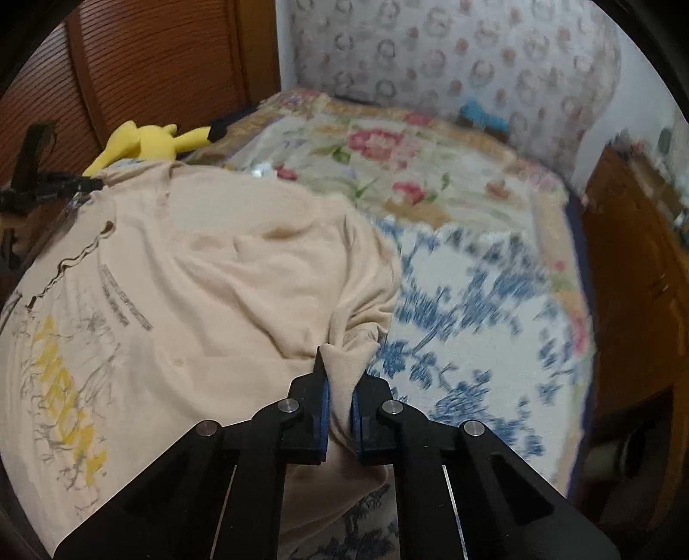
### Work out whether the spot at (442, 372) or the spot at (173, 230) is the more distant one.
spot at (173, 230)

### Do you think the spot at (438, 227) or the spot at (337, 311) is closer to the camera?
spot at (337, 311)

### Range to the spot at (244, 155), in centimeters? Leave out the unit.
75.6

### 16 centimetres: is the spot at (268, 437) farther than that from the camera? Answer yes or no.
No.

### How far back from the lens is the spot at (504, 126), in centimeters? Leave out the unit.
118.6

